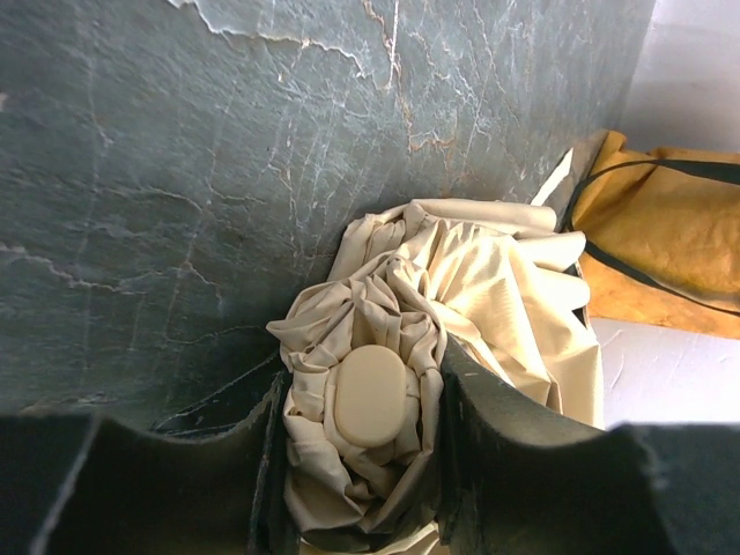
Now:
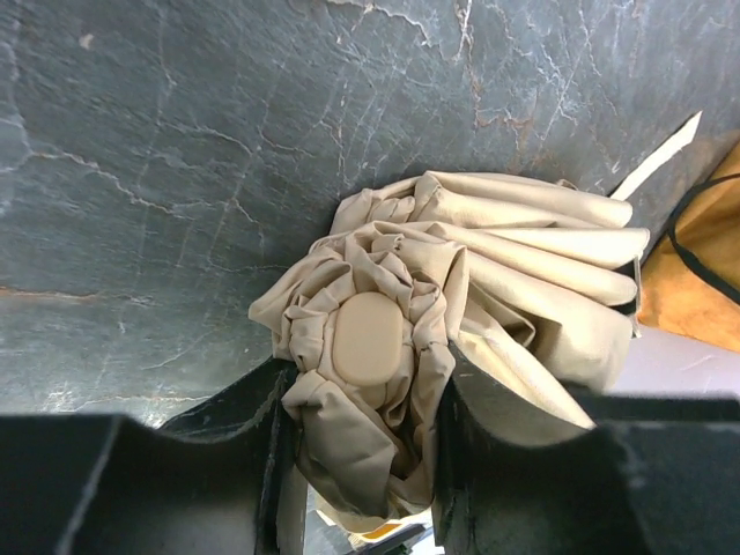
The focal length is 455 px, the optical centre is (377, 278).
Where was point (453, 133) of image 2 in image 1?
[391, 161]
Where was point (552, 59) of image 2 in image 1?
[466, 80]
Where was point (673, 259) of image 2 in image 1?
hidden
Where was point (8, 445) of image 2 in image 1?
on the gripper
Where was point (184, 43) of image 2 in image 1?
[118, 95]
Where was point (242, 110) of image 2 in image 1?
[187, 163]
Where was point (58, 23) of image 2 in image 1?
out of view
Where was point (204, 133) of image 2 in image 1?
[148, 194]
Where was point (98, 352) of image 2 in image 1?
hidden
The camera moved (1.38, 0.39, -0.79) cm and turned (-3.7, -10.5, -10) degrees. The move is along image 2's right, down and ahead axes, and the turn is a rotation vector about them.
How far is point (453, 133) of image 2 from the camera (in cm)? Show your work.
Match in image 1: (391, 161)
Lens distortion: small
Corrected for the turn = (391, 161) rotated by (3.7, 10.5, 10) degrees = (501, 137)
Shift in x = 501 - 453 = 48 px
Pixels from centre = 501 - 377 = 124 px
Depth = (focal length * move right - pixels from centre * move ahead) / shift = (455 * 1.38 - 124 * (-0.79)) / 48 = (627.9 - (-97.96)) / 48 = 725.86 / 48 = 15.1 cm
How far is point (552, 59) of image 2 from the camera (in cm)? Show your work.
Match in image 1: (466, 80)
Lens distortion: small
Corrected for the turn = (466, 80) rotated by (3.7, 10.5, 10) degrees = (601, 58)
Shift in x = 601 - 552 = 49 px
Pixels from centre = 601 - 377 = 224 px
Depth = (focal length * move right - pixels from centre * move ahead) / shift = (455 * 1.38 - 224 * (-0.79)) / 49 = (627.9 - (-176.96)) / 49 = 804.86 / 49 = 16.4 cm
